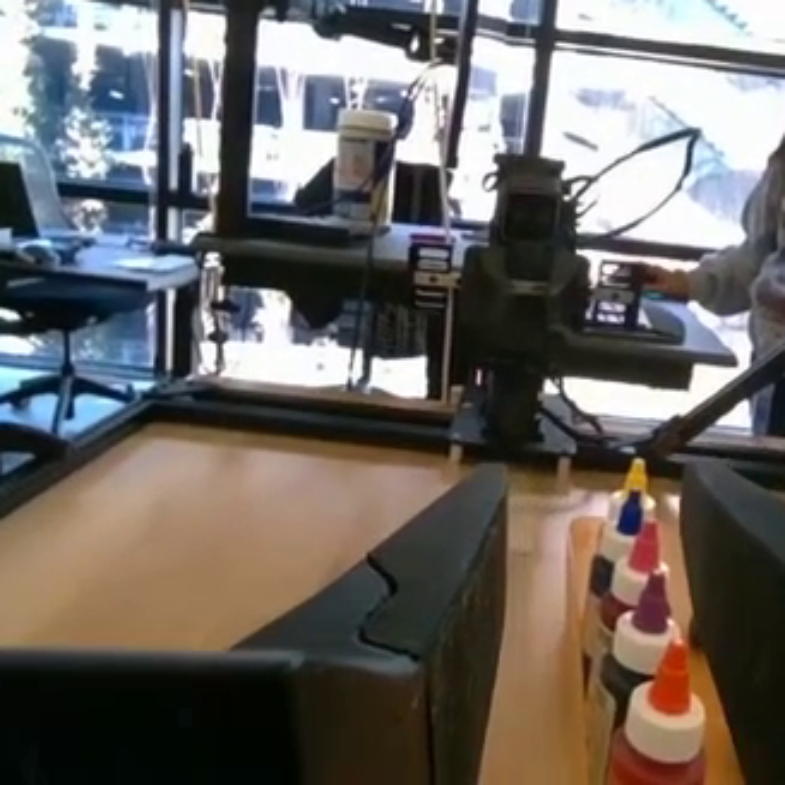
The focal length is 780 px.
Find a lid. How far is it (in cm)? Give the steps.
Location: (668, 716)
Edge pixels: (632, 700), (699, 700)
Size in pixels = 699 - 632 = 67 px
Real size ~ 2.4 cm
Distance from the camera = focal length * real size / size in pixels = 780 * 2.4 / 67 = 27.9 cm
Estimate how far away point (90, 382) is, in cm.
296.3
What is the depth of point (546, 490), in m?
0.72
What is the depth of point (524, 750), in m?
0.39
